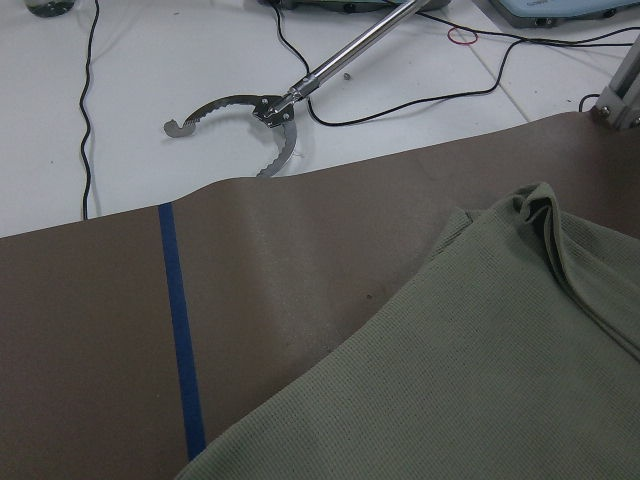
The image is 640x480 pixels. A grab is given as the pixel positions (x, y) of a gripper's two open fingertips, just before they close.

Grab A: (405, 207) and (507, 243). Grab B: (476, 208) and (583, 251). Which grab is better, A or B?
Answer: B

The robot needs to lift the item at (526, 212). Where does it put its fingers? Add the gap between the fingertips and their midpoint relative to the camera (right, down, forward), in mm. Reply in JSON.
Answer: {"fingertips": [[469, 208], [580, 241]], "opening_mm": 76, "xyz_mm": [142, -13, 324]}

